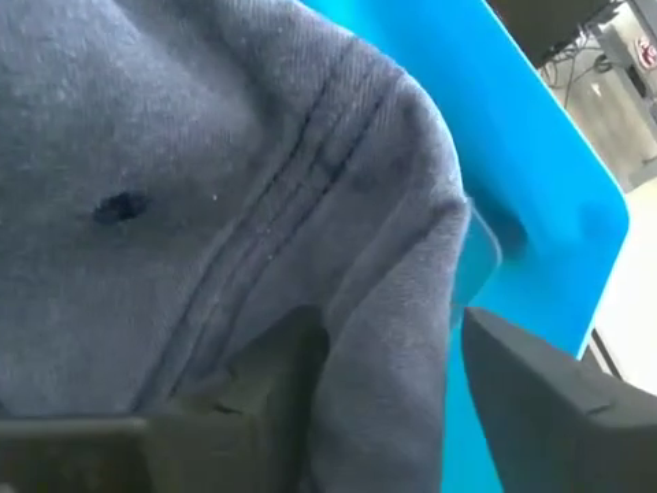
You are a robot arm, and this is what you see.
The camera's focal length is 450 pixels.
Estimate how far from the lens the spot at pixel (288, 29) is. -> 4.3 inches
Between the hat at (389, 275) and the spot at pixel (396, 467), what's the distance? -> 1.5 inches
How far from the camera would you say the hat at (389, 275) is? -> 3.8 inches
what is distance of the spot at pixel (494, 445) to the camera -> 3.4 inches
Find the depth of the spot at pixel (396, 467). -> 3.4 inches
